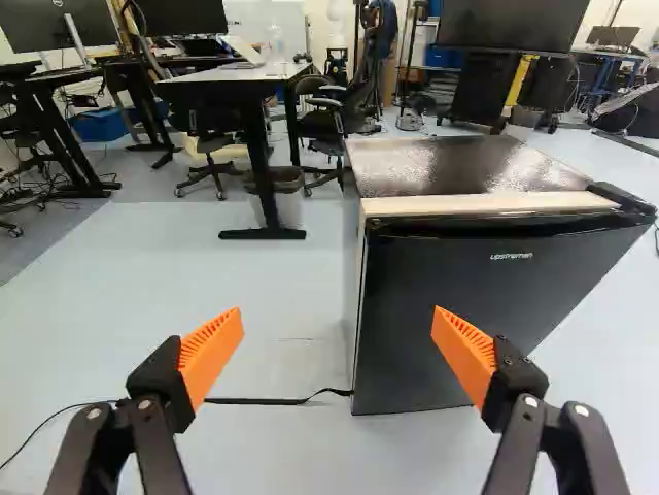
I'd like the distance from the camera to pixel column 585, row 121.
4.12 m.
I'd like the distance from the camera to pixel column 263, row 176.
1.23 m.
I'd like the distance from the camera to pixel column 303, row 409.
0.86 m.
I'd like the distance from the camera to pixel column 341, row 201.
1.95 m.
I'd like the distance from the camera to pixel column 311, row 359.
0.99 m.
